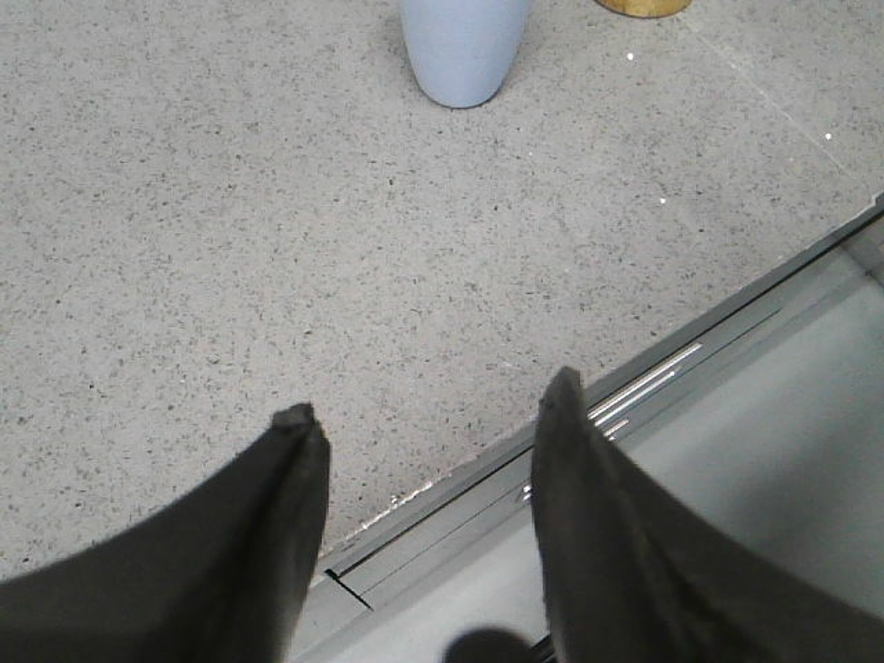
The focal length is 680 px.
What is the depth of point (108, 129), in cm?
40.2
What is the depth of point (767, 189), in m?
0.395
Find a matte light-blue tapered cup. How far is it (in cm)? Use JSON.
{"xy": [462, 42], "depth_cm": 35.7}
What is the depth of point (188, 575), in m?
0.068
